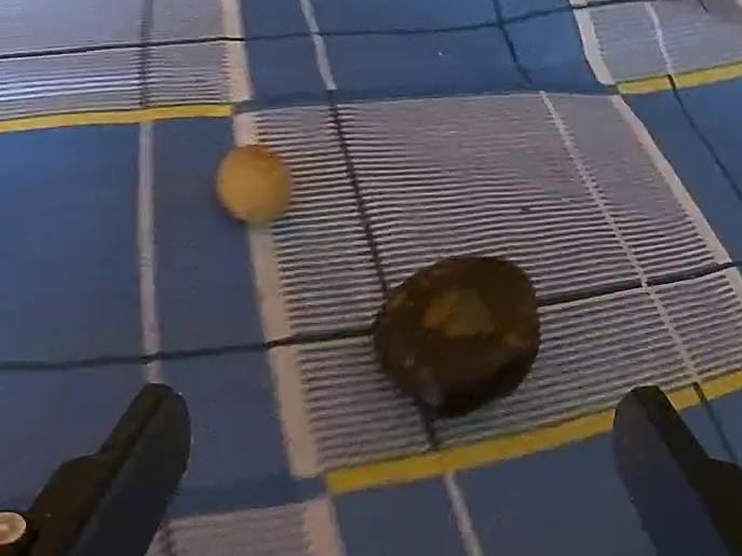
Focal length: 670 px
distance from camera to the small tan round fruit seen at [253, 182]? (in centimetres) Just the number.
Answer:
21.5
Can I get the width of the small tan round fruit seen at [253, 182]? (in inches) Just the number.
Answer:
1.1
